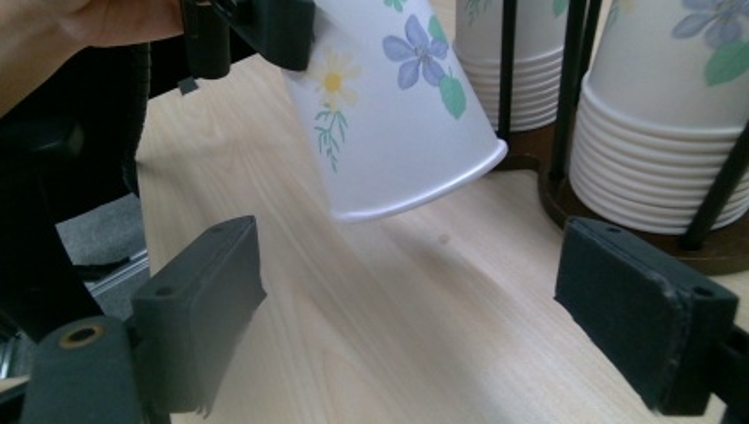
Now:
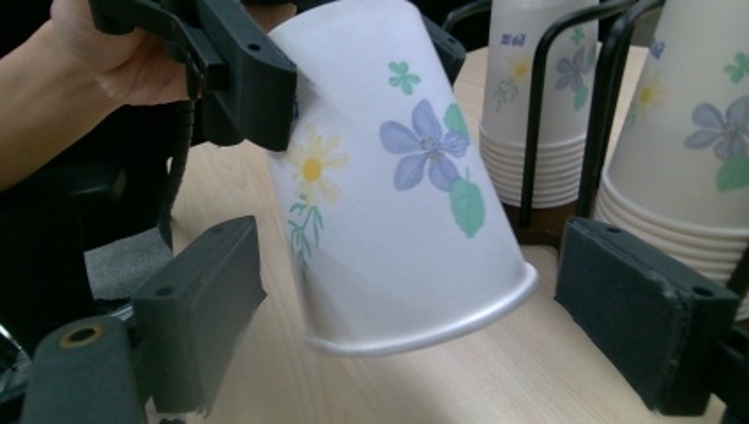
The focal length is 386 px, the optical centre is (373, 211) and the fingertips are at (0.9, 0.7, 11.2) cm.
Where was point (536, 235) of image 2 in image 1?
[515, 159]
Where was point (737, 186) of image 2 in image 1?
[728, 78]
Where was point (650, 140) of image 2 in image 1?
[635, 34]
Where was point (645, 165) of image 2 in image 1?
[628, 65]
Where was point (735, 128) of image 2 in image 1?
[730, 7]
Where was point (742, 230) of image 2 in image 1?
[731, 128]
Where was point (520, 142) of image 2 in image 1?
[495, 58]
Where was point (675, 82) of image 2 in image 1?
out of view
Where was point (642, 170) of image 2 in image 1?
[624, 71]
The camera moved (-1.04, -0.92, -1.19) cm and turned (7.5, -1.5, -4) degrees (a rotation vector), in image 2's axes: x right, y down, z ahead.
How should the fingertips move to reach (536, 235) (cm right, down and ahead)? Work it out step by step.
Same point in image 1: (515, 159)
Lens distortion: small
Without the rotation = (515, 159) rotated by (-7.5, 1.5, 4) degrees = (527, 220)
Shift in y = 220 - 235 = -15 px
Pixels from centre = 220 - 211 = 9 px
Depth = (focal length * move down - pixels from centre * move ahead) / shift = (386 * (-0.92) - 9 * (-1.19)) / (-15) = (-355.12 - (-10.71)) / (-15) = -344.41 / (-15) = 23.0 cm
Right of the camera = (x - centre x) * depth / focal length = (536 - 373) * 23.0 / 386 = 9.7 cm
Down from the camera = (y - centre y) * depth / focal length = (235 - 211) * 23.0 / 386 = 1.4 cm
From the fingertips = (right, down, depth) - fingertips = (9.7, 1.4, 23.0) - (0.9, 0.7, 11.2) = (8.8, 0.7, 11.8) cm
Between the fingers? no
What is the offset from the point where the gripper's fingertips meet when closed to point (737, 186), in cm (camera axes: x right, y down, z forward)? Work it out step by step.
Same point in image 1: (728, 78)
Lens distortion: small
Without the rotation = (728, 78) rotated by (-7.5, 1.5, 4) degrees = (742, 155)
Shift in y = 155 - 186 = -31 px
Pixels from centre = 155 - 211 = -56 px
Depth = (focal length * move down - pixels from centre * move ahead) / shift = (386 * (-0.92) - (-56) * (-1.19)) / (-31) = (-355.12 - 66.64) / (-31) = -421.76 / (-31) = 13.6 cm
Right of the camera ≈ 13.0 cm
Down from the camera ≈ -0.9 cm
From the fingertips = (right, down, depth) - fingertips = (13.0, -0.9, 13.6) - (0.9, 0.7, 11.2) = (12.1, -1.6, 2.4) cm
Between the fingers? no
